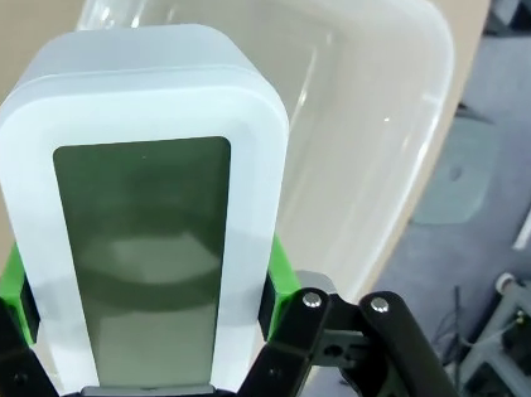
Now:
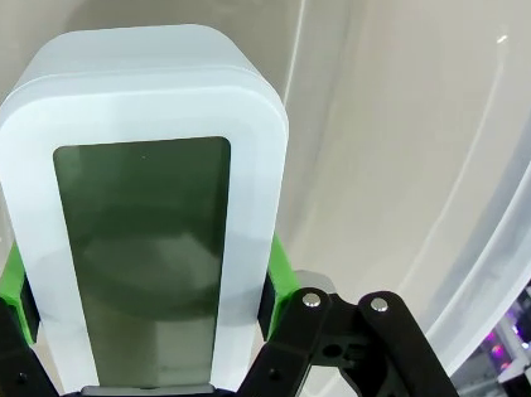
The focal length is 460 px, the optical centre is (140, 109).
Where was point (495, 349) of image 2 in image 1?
out of view
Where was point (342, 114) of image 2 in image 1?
[310, 161]
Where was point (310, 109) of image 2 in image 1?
[295, 156]
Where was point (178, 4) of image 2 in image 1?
hidden
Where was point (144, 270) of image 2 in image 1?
moved
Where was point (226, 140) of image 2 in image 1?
moved
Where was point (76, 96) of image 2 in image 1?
moved
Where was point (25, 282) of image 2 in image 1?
on the gripper
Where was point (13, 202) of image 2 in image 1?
on the gripper
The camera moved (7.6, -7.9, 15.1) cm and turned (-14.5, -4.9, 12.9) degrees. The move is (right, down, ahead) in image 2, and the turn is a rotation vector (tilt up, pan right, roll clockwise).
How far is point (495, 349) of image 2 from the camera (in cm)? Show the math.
Match in image 1: out of view, so can't triangulate
Depth ~ 156.8 cm
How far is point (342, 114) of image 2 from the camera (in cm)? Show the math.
Match in image 1: (310, 161)
Lens distortion: too large to triangulate
Depth ~ 17.3 cm
